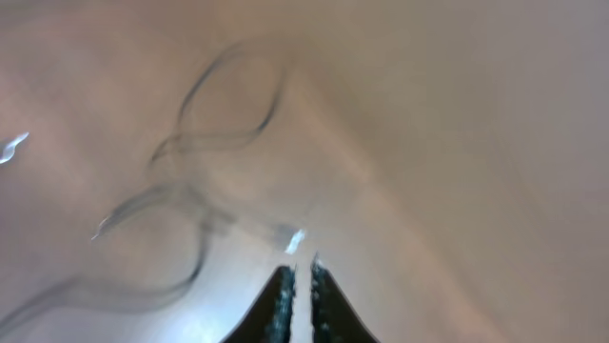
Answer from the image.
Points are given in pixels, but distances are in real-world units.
Between point (245, 270) and point (564, 227), the distance is 44.5 centimetres.
A straight line from point (93, 14) to point (181, 137) would be 22.4 centimetres long.
Comparing point (21, 216) with point (93, 14), the nearer to the camera is point (21, 216).
From the viewpoint of this photo, point (111, 57) is 44.3 centimetres away.
As the crow flies, point (267, 202) to point (21, 216) is 29.4 centimetres.
The camera's distance to point (245, 270) comes out to 43.2 centimetres.
Seen from the camera, point (267, 202) lies at a depth of 47.7 centimetres.
The depth of point (181, 137) is 45.1 centimetres.
